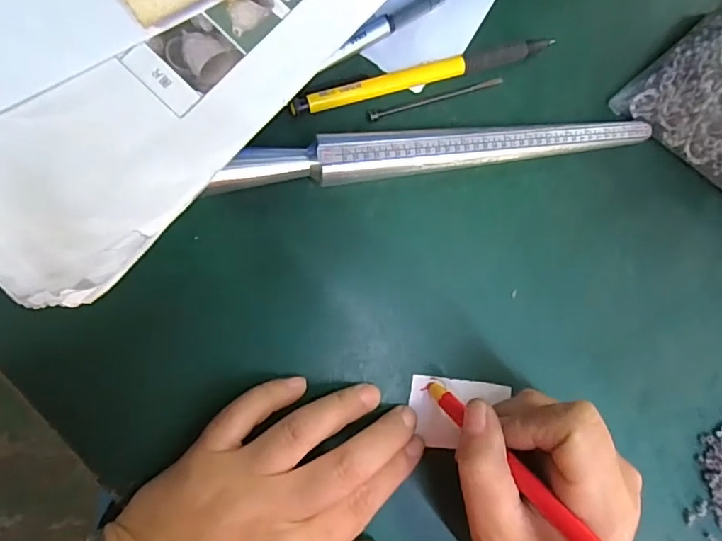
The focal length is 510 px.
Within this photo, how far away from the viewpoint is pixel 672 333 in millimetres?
290

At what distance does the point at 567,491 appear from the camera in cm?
19.6

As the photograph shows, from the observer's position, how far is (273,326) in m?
0.257

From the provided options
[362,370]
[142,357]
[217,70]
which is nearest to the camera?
[217,70]

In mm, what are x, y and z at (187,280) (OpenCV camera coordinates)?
(-82, 5, 240)

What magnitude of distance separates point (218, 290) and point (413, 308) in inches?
3.84

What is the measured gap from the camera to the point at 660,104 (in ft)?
0.908

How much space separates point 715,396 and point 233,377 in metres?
0.271

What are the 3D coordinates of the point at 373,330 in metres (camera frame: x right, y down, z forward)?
(0.007, 0.031, 0.260)

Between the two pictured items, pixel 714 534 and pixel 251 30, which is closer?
pixel 251 30

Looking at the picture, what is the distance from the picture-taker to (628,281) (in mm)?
284

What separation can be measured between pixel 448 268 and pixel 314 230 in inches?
2.82

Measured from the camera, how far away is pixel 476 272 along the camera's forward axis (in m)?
0.266

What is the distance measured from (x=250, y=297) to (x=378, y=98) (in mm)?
118

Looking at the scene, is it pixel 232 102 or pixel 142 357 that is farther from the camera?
pixel 142 357

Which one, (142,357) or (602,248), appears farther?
(602,248)

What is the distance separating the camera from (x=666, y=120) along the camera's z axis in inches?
11.00

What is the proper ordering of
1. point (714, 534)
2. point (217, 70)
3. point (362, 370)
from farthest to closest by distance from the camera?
point (714, 534) → point (362, 370) → point (217, 70)

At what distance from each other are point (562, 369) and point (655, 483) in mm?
86

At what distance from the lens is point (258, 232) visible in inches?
9.86

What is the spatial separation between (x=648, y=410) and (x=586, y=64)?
19.5 centimetres

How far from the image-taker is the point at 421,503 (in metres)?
0.259

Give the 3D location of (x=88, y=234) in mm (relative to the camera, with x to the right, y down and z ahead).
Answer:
(-78, -10, 145)
